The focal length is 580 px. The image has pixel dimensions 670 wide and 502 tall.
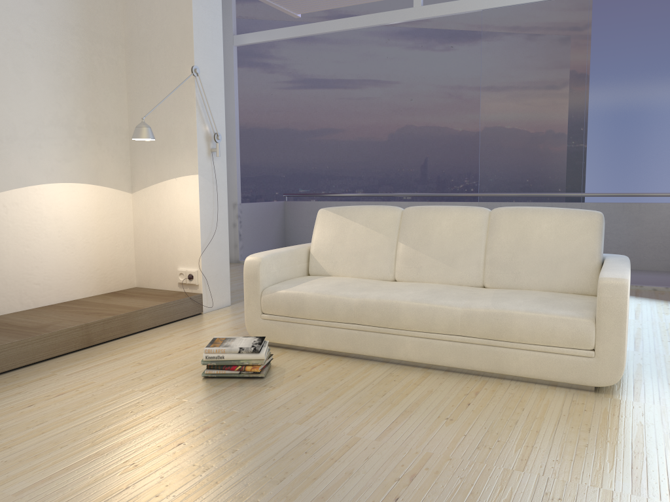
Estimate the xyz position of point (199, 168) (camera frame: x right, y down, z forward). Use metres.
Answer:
(-1.04, -0.63, 4.45)

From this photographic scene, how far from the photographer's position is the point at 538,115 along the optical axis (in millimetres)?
5711

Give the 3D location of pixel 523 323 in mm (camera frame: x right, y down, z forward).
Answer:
(928, 357, 2861)

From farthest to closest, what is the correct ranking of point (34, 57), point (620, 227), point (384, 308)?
point (620, 227)
point (34, 57)
point (384, 308)

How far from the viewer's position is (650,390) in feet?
9.16

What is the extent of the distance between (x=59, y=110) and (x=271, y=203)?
13.6 feet

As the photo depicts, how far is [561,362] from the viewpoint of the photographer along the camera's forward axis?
281cm

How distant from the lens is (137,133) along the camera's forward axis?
3794mm

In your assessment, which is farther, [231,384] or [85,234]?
[85,234]

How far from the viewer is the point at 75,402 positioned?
2708mm

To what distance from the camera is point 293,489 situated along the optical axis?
1.91 m

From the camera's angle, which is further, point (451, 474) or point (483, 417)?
point (483, 417)

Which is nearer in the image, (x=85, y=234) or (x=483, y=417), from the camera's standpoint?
(x=483, y=417)

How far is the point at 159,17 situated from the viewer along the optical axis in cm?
445

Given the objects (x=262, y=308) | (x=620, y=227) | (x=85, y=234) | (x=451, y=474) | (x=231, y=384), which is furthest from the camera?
(x=620, y=227)

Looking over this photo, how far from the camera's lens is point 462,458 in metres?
2.12

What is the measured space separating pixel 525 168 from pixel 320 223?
2733mm

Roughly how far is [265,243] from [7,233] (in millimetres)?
4389

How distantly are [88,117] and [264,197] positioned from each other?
6.54 m

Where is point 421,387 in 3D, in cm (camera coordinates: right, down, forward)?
(43, 67, 287)

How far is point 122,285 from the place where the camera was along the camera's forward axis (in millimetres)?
4730

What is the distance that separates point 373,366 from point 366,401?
0.53 m

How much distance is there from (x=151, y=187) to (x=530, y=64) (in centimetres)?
379
